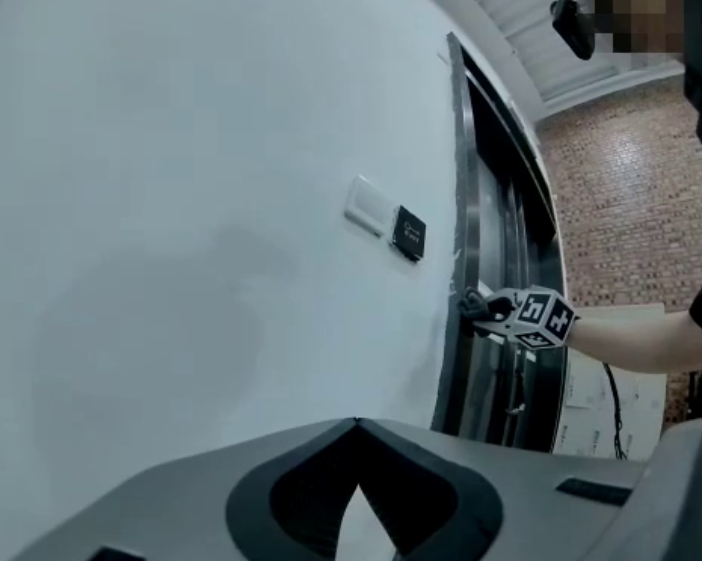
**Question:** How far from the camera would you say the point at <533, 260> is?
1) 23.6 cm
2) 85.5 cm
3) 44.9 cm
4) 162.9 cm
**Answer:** 4

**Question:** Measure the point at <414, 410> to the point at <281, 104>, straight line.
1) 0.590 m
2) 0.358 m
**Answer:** 1

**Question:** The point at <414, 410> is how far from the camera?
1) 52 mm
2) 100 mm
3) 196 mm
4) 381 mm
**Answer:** 4

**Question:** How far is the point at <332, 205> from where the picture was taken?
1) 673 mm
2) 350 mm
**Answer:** 2

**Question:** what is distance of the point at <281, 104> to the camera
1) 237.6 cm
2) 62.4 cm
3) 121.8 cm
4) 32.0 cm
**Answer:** 4

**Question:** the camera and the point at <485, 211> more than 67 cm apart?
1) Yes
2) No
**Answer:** 1

